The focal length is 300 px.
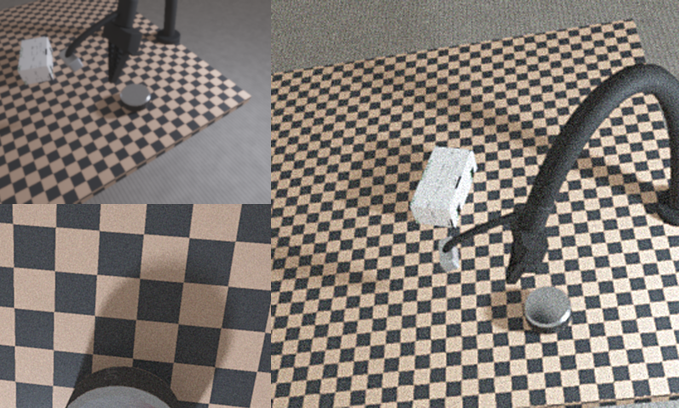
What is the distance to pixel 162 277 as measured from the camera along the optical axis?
0.648ft

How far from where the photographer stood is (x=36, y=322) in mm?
210

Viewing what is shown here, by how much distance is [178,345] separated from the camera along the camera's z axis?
210mm

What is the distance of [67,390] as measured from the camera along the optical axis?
223 mm

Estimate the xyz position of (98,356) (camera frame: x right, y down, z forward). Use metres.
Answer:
(-0.027, 0.035, 0.215)

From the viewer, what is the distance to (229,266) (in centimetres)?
19.4

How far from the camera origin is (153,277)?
198 millimetres

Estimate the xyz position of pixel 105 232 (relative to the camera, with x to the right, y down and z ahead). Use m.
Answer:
(-0.019, -0.047, 0.191)

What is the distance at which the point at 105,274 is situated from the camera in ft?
0.651

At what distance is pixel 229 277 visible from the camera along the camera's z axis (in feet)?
0.642

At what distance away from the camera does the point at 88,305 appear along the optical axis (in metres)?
0.205
